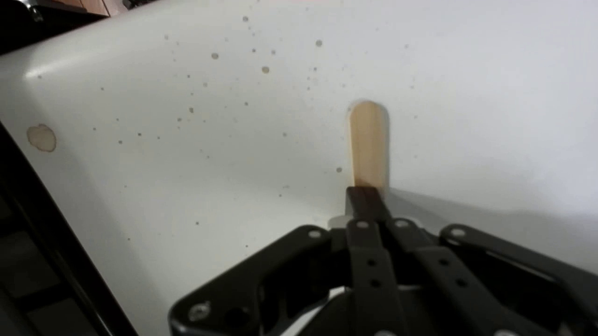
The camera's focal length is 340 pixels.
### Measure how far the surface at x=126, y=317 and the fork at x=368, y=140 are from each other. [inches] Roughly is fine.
About 7 in

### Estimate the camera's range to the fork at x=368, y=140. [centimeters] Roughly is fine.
About 16 cm

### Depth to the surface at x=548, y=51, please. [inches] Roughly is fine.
About 6 in

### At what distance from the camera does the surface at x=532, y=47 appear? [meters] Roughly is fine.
About 0.15 m

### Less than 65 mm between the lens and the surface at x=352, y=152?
No

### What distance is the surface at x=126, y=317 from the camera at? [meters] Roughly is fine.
About 0.20 m

